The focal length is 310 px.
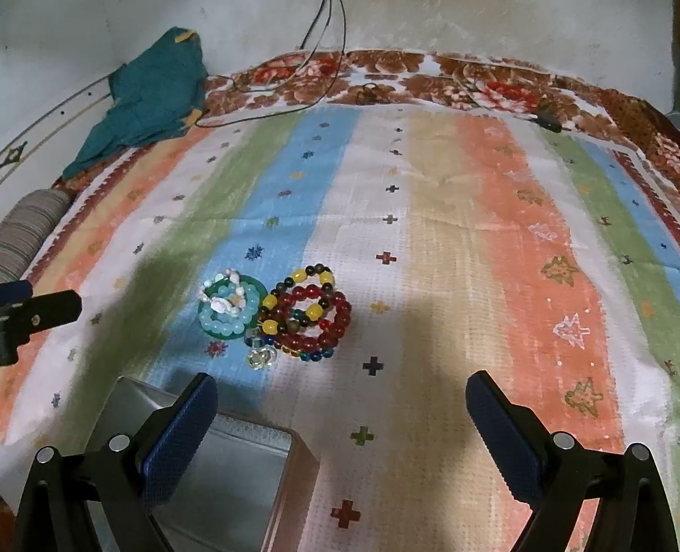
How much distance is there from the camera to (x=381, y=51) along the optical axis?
74.4cm

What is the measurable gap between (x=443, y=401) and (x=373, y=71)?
84.7 centimetres

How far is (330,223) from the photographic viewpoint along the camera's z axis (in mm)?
353

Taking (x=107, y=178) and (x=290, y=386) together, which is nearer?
(x=290, y=386)

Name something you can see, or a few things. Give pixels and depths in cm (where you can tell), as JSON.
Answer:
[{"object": "small clear charm", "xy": [261, 359]}, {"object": "open metal tin", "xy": [226, 478], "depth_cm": 17.9}]

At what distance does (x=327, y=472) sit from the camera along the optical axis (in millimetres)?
181

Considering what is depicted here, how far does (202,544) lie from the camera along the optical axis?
142 millimetres

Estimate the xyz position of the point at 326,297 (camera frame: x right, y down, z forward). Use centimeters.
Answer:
(-1.2, 1.8, 26.3)

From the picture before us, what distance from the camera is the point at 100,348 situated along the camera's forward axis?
26.0 cm

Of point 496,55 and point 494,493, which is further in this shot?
point 496,55

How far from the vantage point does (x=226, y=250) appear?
0.347 metres

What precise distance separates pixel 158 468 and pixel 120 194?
0.632 m

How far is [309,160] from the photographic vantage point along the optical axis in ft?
1.526

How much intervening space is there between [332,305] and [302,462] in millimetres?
148

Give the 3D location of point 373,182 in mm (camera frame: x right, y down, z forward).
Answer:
(44, -123, 399)

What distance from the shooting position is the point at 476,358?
0.747 feet

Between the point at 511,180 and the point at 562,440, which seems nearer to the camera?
the point at 562,440

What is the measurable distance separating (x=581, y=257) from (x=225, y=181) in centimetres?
50.6
